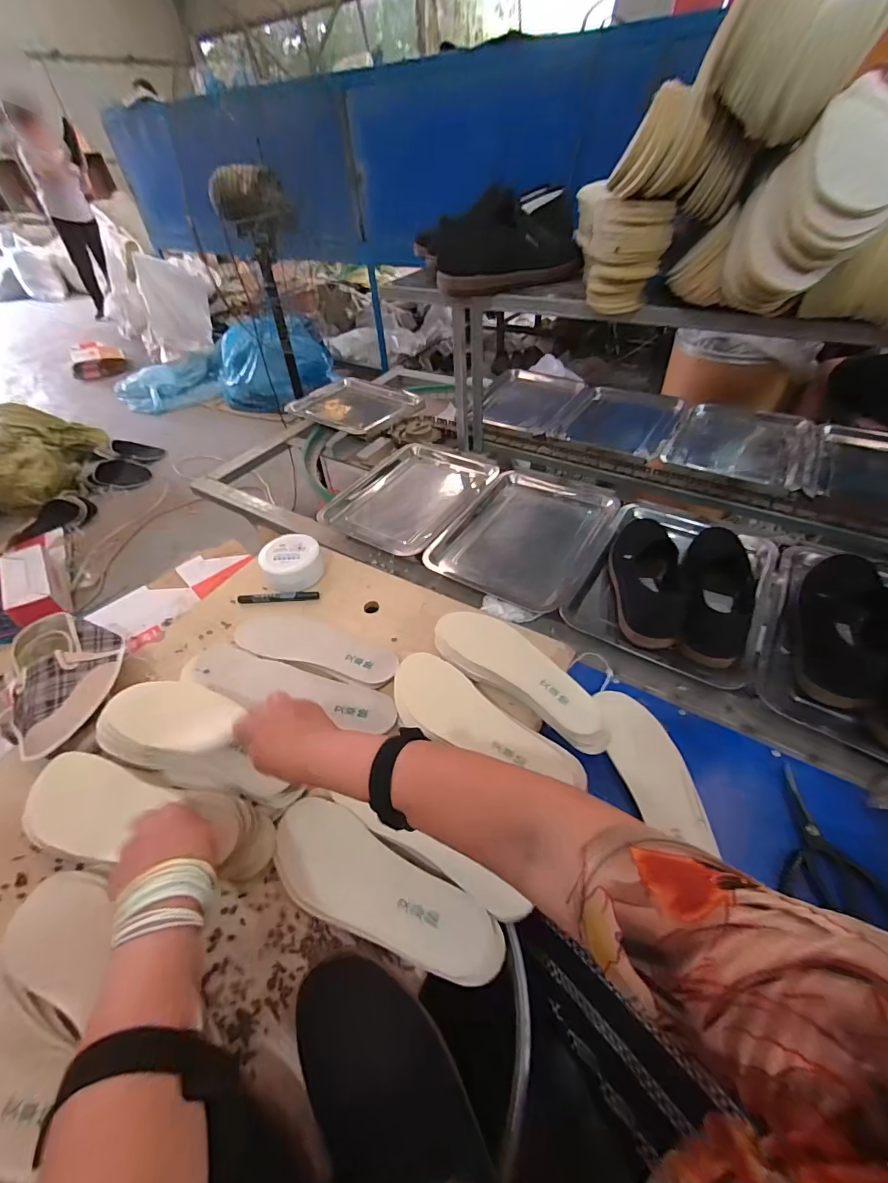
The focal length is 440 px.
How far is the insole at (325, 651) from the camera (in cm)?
67.7
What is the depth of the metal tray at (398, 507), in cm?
97.3
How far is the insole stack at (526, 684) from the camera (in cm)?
61.0
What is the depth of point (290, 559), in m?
0.752
